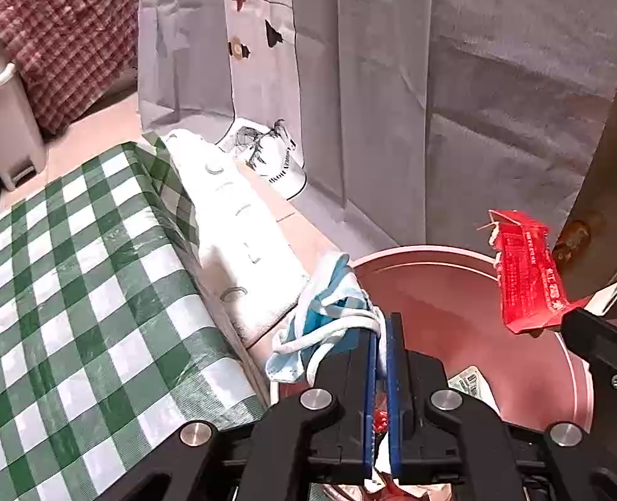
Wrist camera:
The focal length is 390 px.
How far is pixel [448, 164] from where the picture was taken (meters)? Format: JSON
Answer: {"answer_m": 0.358}
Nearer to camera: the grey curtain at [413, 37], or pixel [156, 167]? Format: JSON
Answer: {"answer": "grey curtain at [413, 37]"}
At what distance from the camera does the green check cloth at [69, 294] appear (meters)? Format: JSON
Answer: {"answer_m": 0.282}
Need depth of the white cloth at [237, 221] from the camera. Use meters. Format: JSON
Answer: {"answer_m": 0.729}
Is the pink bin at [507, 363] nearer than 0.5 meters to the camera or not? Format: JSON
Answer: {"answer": true}
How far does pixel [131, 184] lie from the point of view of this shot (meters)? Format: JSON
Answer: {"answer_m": 0.362}
